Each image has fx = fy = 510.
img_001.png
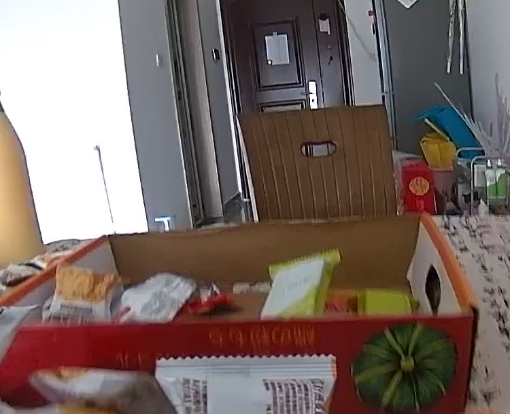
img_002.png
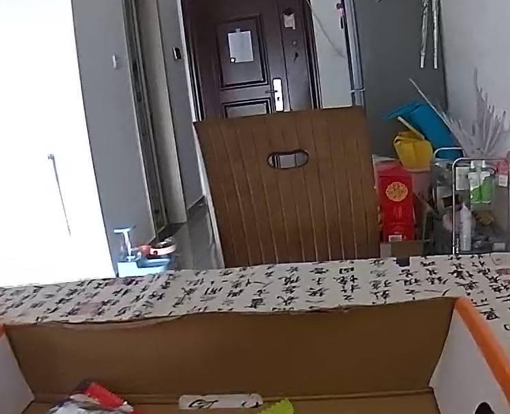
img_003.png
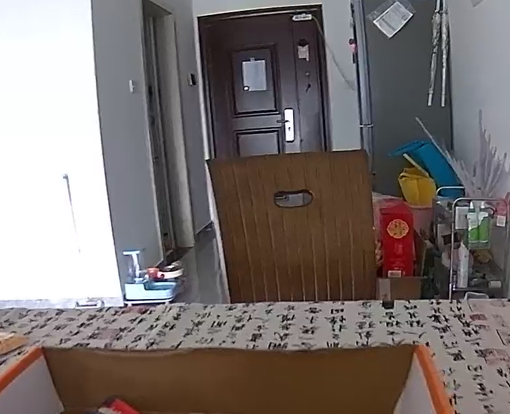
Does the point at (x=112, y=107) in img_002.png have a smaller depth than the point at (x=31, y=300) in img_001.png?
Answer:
No
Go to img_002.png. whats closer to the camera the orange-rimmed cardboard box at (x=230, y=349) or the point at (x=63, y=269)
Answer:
The orange-rimmed cardboard box at (x=230, y=349)
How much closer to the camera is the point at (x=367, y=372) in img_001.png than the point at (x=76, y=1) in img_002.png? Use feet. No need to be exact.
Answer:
8 feet
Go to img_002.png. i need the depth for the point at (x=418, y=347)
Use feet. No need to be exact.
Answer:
1 foot
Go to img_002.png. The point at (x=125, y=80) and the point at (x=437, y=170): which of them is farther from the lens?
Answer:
The point at (x=125, y=80)
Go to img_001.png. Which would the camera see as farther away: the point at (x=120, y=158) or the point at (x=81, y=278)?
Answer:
The point at (x=120, y=158)
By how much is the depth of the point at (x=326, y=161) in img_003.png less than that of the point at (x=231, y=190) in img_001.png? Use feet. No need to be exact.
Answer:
12 feet
